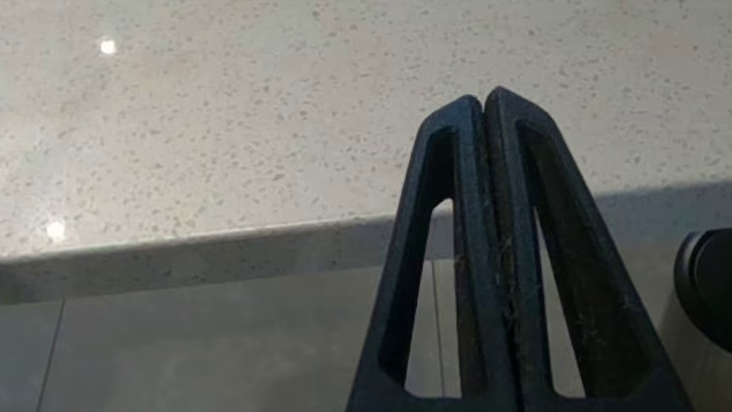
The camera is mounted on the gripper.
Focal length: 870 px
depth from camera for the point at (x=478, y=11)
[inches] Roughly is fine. 18
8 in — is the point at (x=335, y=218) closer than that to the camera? No.
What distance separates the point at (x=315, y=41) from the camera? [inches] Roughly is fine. 18
